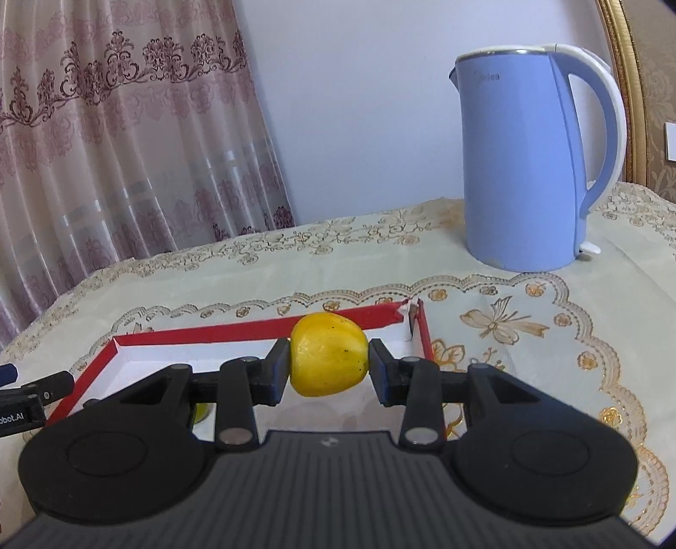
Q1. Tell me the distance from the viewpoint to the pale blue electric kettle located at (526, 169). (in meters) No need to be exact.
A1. 0.25 meters

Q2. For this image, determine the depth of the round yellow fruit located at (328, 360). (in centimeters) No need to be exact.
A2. 12 centimeters

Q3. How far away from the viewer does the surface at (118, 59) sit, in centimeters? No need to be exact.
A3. 64 centimeters

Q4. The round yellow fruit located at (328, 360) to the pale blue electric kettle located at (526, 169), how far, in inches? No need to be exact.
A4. 10 inches

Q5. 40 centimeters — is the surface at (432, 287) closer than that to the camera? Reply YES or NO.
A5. YES

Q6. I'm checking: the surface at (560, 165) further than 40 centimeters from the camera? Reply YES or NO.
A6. NO

